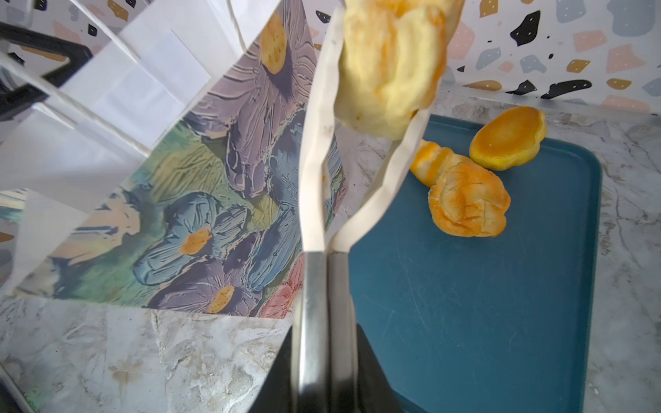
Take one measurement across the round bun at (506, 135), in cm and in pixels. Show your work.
Physical size ≈ 7.0 cm
Edge pixels: (494, 118), (526, 162)
Size in pixels = √((526 − 494)² + (162 − 118)²) = 54 px
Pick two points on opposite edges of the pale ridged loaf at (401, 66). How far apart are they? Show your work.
Physical size ≈ 3.7 cm
Edge pixels: (340, 61), (444, 71)
Size in pixels = √((444 − 340)² + (71 − 61)²) = 104 px
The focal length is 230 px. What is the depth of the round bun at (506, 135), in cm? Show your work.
Depth = focal length × physical size ÷ size in pixels = 230 × 7.0 ÷ 54 = 29.8 cm
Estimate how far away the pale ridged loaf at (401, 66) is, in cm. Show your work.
Depth = focal length × physical size ÷ size in pixels = 230 × 3.7 ÷ 104 = 8.2 cm
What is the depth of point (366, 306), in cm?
30.1
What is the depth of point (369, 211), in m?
0.081
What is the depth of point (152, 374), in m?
0.328
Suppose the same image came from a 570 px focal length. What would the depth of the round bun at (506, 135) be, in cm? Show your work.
Depth = focal length × physical size ÷ size in pixels = 570 × 7.0 ÷ 54 = 73.9 cm
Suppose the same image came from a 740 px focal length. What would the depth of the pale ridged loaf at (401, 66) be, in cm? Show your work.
Depth = focal length × physical size ÷ size in pixels = 740 × 3.7 ÷ 104 = 26.3 cm
